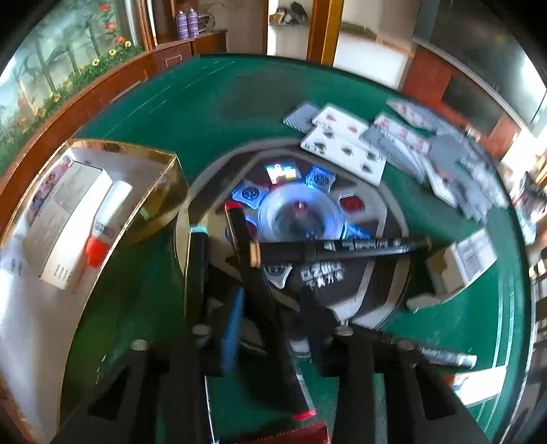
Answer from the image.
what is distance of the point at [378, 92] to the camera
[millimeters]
299 millimeters or so.
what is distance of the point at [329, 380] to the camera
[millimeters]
Looks like 104 millimeters.
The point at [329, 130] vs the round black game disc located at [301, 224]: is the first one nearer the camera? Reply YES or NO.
NO
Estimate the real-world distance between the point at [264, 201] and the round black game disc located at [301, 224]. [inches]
Just about 1.3 inches.
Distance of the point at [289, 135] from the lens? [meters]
The point at [289, 135] sits about 0.203 meters away.
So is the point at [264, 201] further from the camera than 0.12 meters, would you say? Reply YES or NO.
YES
